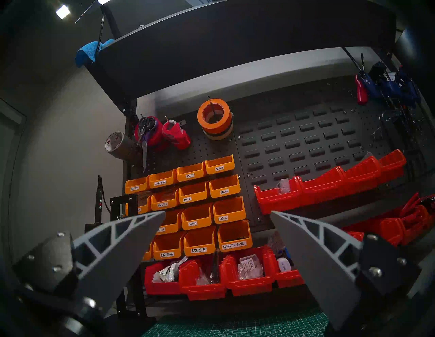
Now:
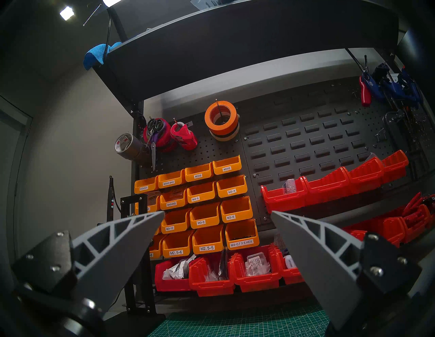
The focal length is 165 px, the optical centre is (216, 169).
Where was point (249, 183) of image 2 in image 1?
[243, 182]
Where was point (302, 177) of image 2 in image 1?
[296, 177]
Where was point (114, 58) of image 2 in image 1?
[106, 55]
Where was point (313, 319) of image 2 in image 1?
[307, 323]
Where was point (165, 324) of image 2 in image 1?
[155, 328]
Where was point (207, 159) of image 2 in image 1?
[200, 158]
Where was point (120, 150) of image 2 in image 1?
[110, 149]
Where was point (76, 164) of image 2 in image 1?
[68, 164]
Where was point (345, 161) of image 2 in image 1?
[341, 161]
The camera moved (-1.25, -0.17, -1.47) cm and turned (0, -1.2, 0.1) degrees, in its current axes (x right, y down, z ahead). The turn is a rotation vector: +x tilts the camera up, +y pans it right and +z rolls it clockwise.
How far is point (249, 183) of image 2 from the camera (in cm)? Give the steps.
Same point in image 1: (243, 182)
Lens distortion: small
With the camera's turn undone = (243, 182) rotated by (0, 1.2, -0.1) degrees = (247, 182)
Disparity in x = 247 − 249 = -2 px, too small to triangulate
Estimated depth ≈ 57.9 cm
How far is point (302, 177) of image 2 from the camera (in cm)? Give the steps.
Same point in image 1: (296, 177)
Lens distortion: small
With the camera's turn undone = (296, 177) rotated by (0, 1.2, -0.1) degrees = (300, 177)
Disparity in x = 300 − 302 = -2 px, too small to triangulate
Estimated depth ≈ 40.4 cm
